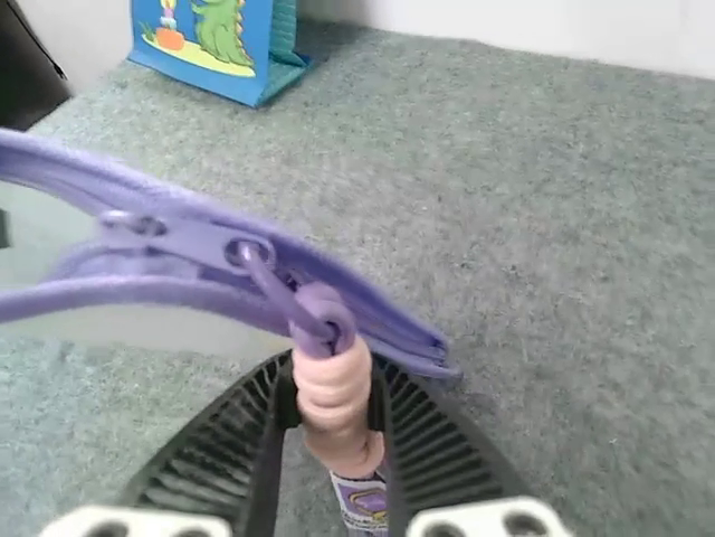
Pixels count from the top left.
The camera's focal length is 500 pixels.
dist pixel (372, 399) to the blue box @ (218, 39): 17.2 in
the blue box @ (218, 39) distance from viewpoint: 17.9 in
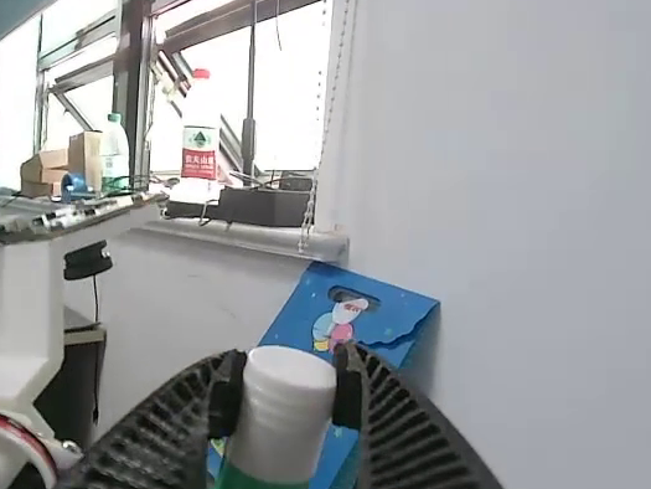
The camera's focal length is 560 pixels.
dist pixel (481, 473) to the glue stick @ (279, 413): 1.8 in
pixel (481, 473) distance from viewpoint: 3.4 in
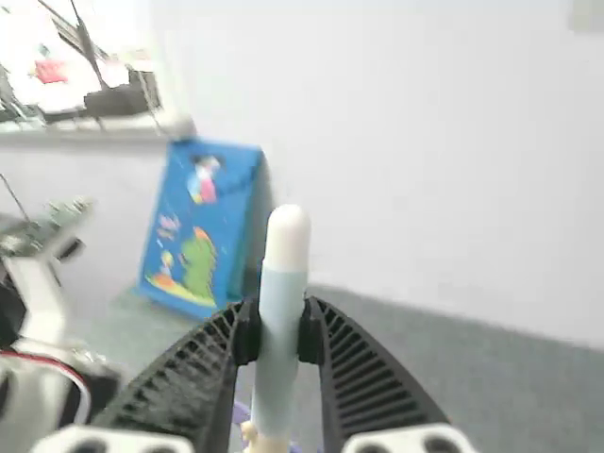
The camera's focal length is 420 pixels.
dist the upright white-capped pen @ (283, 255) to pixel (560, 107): 16.3 in
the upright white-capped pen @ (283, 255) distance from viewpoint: 4.7 in
